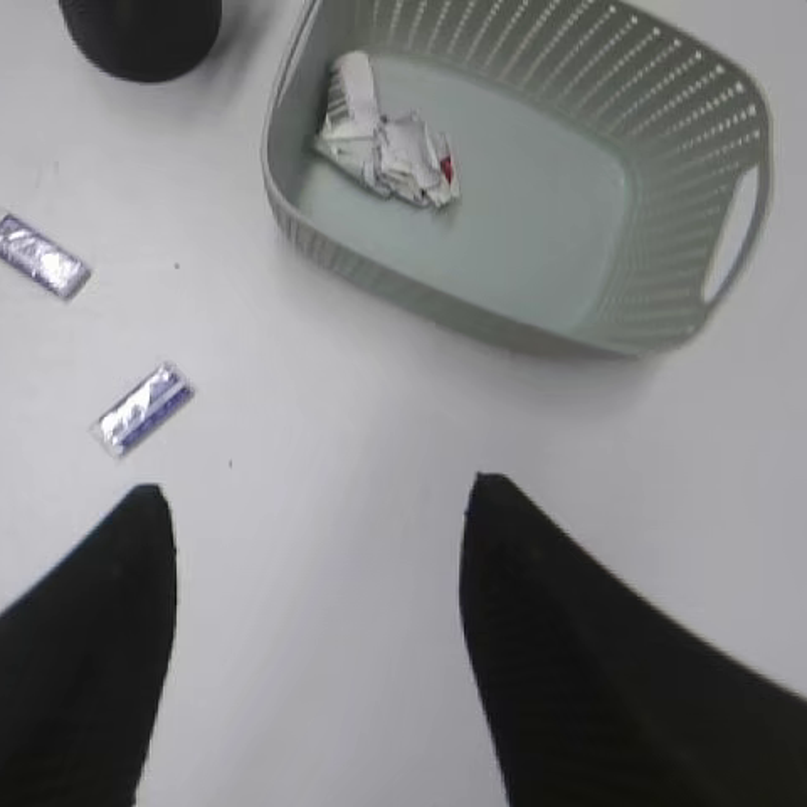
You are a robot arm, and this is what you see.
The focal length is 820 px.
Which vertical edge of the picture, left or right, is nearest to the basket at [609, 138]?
Right
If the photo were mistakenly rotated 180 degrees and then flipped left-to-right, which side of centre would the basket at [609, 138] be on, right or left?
Right
